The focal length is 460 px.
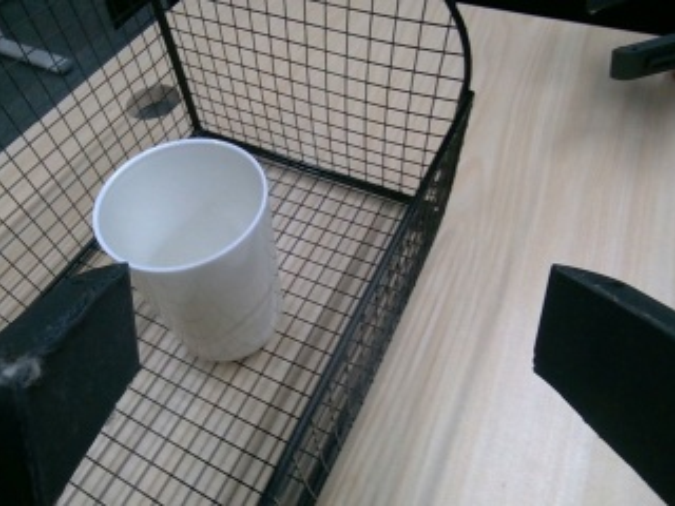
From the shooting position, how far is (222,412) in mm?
244

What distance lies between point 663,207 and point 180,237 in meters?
0.313

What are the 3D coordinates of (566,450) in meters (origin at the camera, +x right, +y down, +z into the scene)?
(0.113, 0.098, 0.237)

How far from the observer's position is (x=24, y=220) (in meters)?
0.324

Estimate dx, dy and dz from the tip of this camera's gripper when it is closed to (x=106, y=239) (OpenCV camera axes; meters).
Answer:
(-0.096, -0.013, 0.069)

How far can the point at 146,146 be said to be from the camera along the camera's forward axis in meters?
0.366

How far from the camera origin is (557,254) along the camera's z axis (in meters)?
0.305

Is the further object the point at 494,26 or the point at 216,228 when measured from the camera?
the point at 494,26

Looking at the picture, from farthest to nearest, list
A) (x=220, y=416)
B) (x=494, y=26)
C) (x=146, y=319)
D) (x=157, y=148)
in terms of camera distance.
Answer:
(x=494, y=26) → (x=146, y=319) → (x=220, y=416) → (x=157, y=148)

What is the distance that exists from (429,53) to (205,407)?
364 millimetres

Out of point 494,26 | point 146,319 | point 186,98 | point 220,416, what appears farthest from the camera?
point 494,26

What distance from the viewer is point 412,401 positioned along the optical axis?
0.250 meters

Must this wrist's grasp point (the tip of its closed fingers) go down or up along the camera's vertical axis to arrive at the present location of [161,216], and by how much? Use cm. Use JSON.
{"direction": "up", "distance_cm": 2.6}

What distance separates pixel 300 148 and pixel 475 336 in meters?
0.191

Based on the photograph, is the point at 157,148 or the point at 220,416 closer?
the point at 157,148

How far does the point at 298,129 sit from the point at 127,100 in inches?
6.57

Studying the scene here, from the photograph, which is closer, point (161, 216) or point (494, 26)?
point (161, 216)

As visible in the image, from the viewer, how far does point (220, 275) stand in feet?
0.583

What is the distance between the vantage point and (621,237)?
31.2cm

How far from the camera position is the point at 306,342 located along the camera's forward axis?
0.880ft

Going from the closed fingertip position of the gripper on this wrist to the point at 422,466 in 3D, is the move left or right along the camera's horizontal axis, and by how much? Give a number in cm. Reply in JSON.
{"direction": "right", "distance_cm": 4.3}

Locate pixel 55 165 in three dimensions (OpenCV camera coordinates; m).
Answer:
(-0.232, -0.072, 0.356)

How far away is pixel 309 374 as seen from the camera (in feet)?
0.846

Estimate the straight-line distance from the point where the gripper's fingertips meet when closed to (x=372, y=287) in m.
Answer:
0.057

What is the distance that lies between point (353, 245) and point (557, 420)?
0.494 feet

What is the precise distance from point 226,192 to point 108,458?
6.00 inches

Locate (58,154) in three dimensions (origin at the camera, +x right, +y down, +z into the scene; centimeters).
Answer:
(-23.5, -8.3, 36.3)
